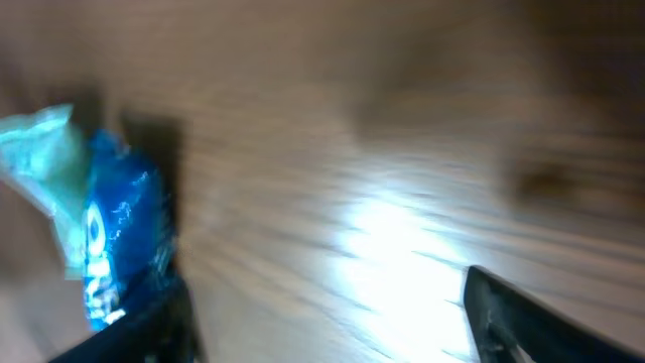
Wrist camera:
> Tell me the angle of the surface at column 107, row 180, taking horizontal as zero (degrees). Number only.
39
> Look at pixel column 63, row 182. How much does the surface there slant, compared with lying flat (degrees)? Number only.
86
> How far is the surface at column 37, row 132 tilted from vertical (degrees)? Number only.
59
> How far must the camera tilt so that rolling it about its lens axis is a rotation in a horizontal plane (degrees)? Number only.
34
